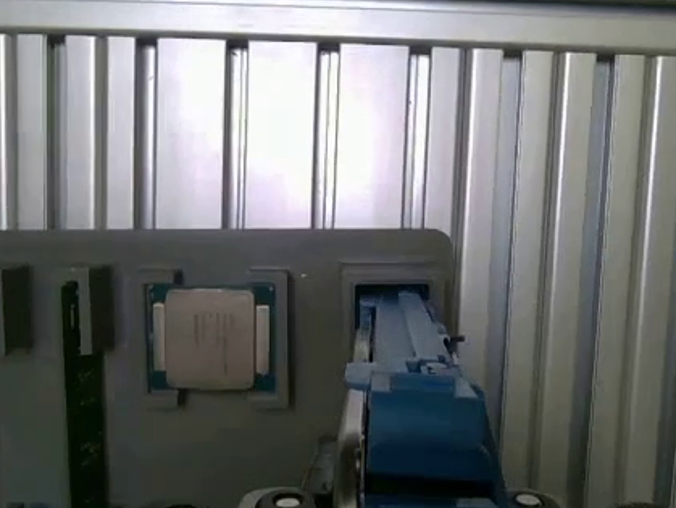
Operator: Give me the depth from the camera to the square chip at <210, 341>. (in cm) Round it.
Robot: Somewhere near 26 centimetres.
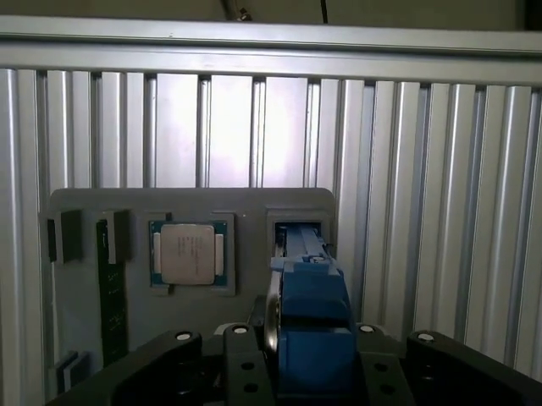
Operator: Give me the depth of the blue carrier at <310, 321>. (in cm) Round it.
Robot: Somewhere near 11 centimetres.
